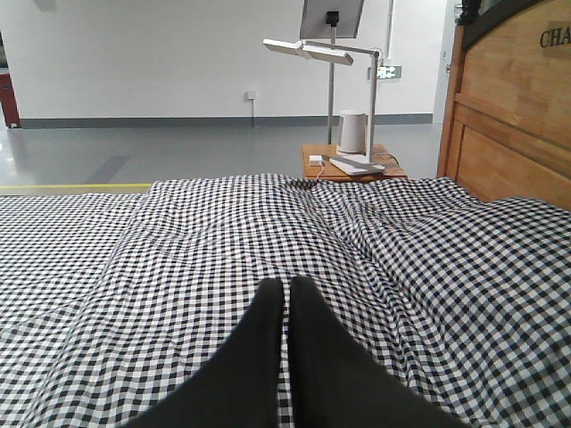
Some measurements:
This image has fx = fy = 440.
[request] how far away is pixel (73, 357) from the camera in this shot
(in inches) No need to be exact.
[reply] 26 inches or so.
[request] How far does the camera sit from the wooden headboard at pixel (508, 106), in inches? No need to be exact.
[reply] Around 45 inches.
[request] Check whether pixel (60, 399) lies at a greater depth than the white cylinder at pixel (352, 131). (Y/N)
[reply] N.
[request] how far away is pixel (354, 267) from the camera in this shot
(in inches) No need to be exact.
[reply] It's 38 inches away.
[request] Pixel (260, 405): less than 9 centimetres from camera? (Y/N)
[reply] Y.
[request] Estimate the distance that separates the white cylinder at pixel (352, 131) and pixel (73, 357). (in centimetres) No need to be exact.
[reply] The distance is about 149 centimetres.
